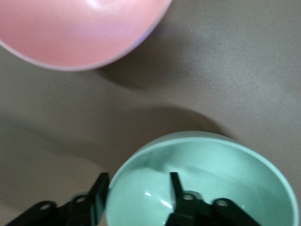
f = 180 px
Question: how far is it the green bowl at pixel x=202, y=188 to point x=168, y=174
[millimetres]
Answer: ~37mm

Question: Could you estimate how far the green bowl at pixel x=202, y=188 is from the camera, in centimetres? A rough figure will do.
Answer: ~18cm

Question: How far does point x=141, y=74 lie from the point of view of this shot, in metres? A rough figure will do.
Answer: ~0.16m

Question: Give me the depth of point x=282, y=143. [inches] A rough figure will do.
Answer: ~6in

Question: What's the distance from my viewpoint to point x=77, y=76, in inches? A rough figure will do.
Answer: ~6in

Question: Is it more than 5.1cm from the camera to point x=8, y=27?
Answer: Yes

